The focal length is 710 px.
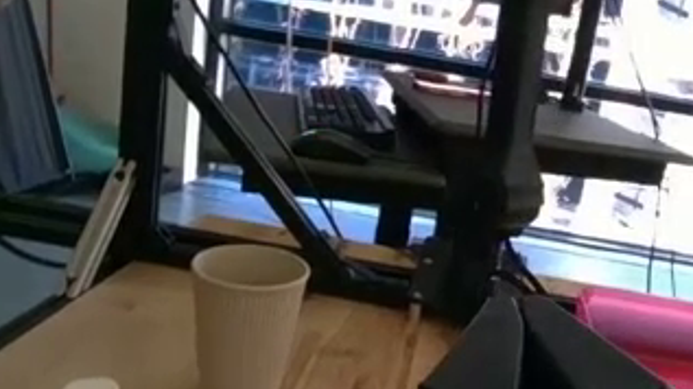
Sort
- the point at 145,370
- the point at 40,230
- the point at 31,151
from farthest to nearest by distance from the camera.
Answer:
the point at 31,151 > the point at 40,230 > the point at 145,370

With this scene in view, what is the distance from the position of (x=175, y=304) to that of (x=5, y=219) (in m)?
0.25

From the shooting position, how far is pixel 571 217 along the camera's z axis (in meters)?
3.36

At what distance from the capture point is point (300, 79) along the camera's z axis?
12.116 feet

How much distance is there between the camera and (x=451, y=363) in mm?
80

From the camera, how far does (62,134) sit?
3557 mm

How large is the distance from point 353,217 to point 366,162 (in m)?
0.09

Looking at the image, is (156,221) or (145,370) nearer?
(145,370)

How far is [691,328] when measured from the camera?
0.68m

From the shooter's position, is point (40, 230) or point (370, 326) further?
point (40, 230)

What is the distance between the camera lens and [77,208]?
33.48 inches

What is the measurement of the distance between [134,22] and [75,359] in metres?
0.32

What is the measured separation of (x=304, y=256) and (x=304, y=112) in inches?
20.55

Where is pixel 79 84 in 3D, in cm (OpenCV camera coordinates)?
(-124.0, -52.5, 363.5)

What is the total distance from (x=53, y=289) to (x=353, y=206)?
434 millimetres

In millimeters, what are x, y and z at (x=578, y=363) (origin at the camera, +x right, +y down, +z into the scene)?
(26, 19, 77)

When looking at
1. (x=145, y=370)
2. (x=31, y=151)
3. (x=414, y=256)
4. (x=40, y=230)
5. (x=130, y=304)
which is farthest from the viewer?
(x=31, y=151)

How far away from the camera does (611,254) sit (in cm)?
333.9

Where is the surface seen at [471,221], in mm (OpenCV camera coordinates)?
(127, 27, 705)

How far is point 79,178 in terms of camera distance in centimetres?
347.8

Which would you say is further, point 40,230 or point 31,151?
point 31,151

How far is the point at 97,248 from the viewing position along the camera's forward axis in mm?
725

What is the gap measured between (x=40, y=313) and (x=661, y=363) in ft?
1.90
